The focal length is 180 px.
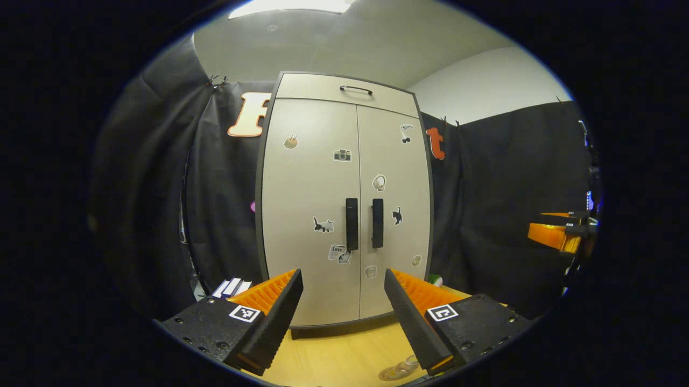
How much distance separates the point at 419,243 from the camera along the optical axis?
0.469 meters

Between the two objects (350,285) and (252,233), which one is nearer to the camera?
(350,285)

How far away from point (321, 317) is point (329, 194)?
1.362 ft

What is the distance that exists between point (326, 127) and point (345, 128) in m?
0.052

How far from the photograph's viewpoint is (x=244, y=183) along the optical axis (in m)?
0.687

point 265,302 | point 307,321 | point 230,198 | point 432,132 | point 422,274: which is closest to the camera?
point 265,302

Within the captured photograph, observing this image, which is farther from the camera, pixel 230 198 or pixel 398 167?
pixel 230 198

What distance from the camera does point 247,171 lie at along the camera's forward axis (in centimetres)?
69.1

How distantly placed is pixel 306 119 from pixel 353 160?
185 mm

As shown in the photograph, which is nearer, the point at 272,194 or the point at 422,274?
the point at 272,194

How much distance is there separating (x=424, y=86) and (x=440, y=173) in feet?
5.082

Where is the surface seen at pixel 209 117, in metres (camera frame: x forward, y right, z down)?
(0.593, -0.694, -0.458)

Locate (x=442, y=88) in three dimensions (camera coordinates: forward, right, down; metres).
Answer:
(1.326, 1.114, -1.377)

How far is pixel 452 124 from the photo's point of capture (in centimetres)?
101.6

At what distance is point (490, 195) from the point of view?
0.899 m

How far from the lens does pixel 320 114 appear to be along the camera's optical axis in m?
0.430

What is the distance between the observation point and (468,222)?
89.2 cm

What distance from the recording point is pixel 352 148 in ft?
1.442

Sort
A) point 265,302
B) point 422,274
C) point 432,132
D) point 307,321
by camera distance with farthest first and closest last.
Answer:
point 432,132
point 422,274
point 307,321
point 265,302

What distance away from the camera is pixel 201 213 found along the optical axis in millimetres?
578

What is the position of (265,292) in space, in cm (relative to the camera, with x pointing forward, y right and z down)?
(9.4, -5.5, 7.7)

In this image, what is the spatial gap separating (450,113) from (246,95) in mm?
1836

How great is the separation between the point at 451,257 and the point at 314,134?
3.857 ft
